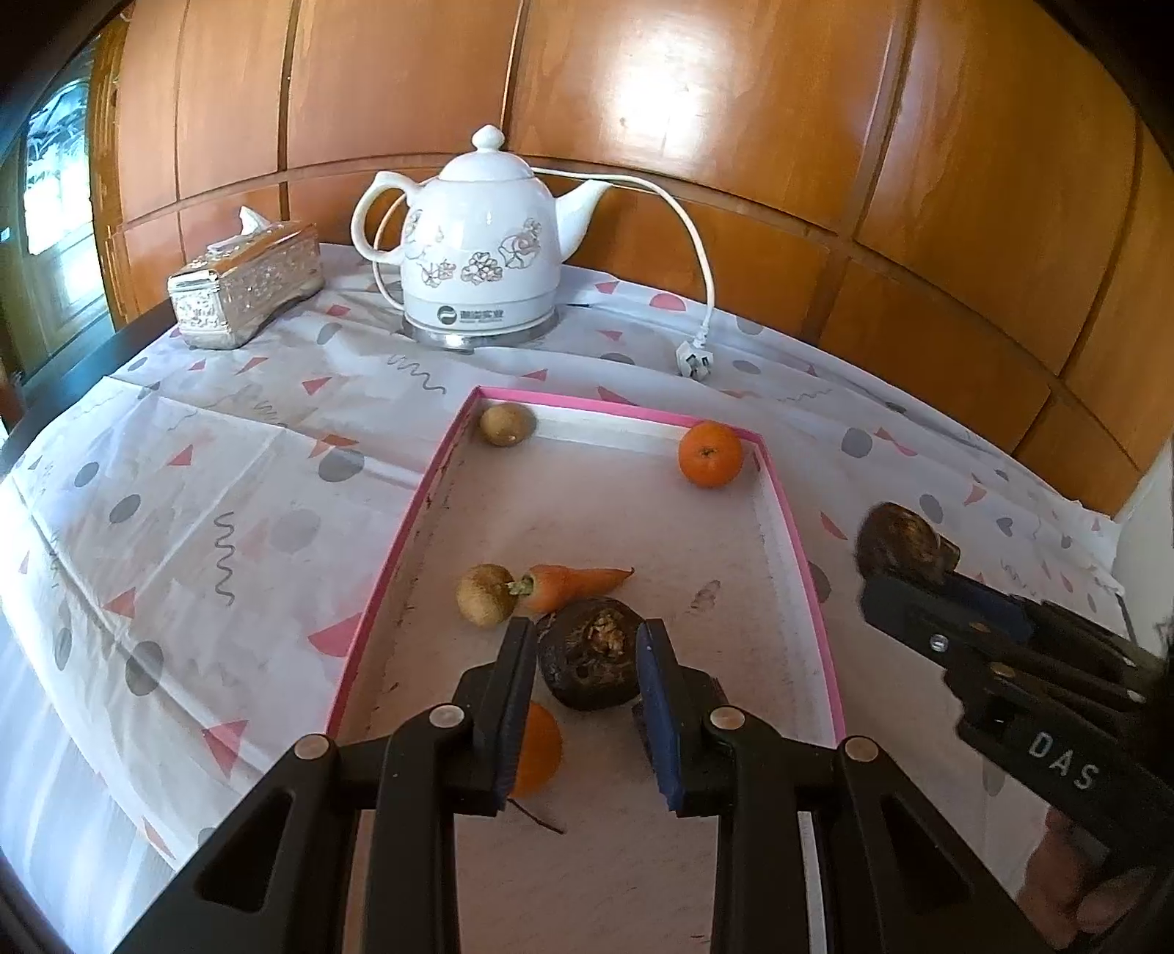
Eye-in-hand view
Query: In camera terms, the target is the shallow pink-rimmed cardboard tray at [596, 492]: what left/right, up/down and forward/back move should the fuzzy brown kiwi-like fruit at [486, 601] make to get there? [cm] Positive means right and up and forward. Format: JSON
Result: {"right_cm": 4.6, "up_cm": 4.7, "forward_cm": 8.3}
Query: is the fuzzy brown kiwi-like fruit at [486, 601] less than 5 centimeters across
Format: JSON
Result: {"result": true}
Query: how far and which way, in camera directions (left/right, up/down, forward/back), is the kiwi at [507, 425] from the shallow pink-rimmed cardboard tray at [596, 492]? [cm] Count right and up and forward as positive. Format: JSON
Result: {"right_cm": -5.2, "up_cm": 3.9, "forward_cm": 0.3}
